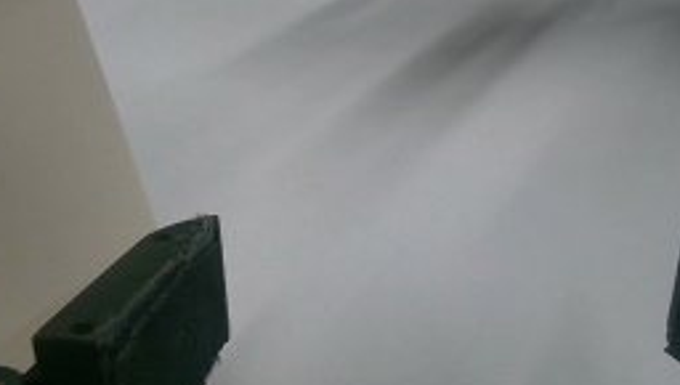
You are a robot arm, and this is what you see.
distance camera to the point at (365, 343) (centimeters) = 16
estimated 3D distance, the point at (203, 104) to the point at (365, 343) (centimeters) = 16
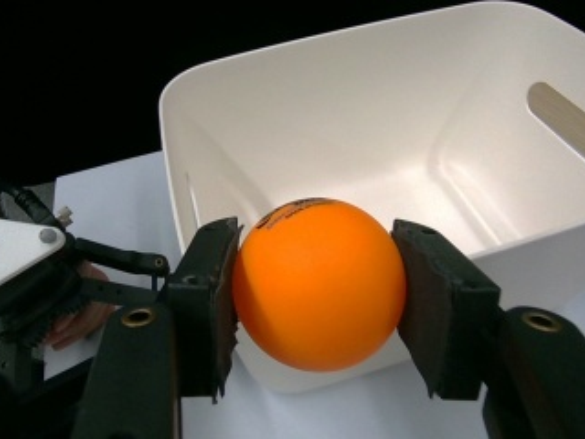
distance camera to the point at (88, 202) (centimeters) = 38
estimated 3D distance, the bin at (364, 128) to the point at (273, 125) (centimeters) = 8
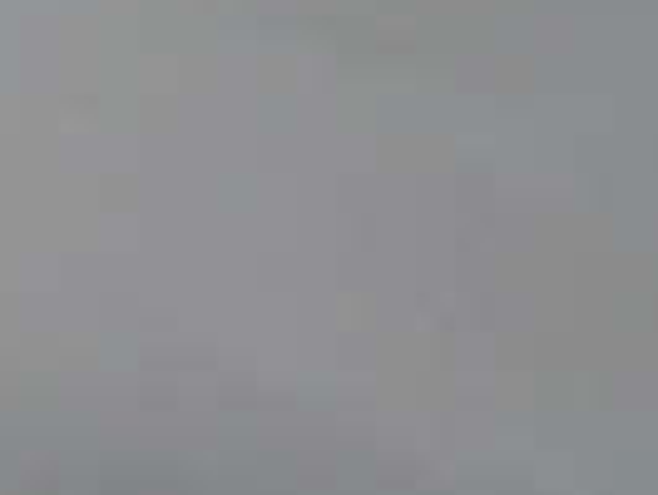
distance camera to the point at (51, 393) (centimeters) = 17
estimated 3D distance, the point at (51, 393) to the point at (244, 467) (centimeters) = 4
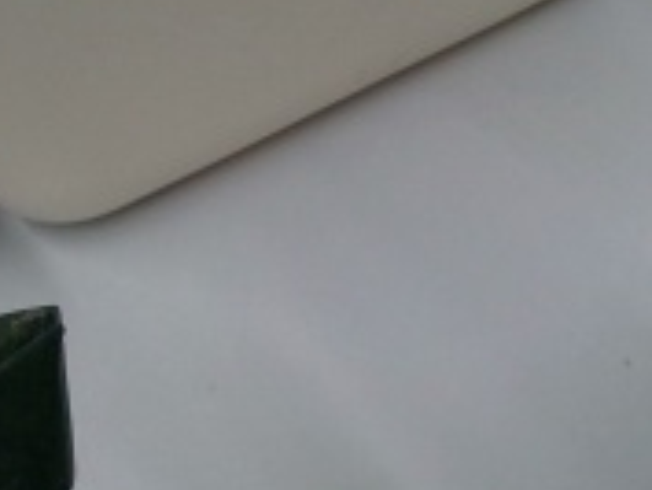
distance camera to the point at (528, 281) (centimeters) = 22
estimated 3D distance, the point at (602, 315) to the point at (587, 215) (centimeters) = 4
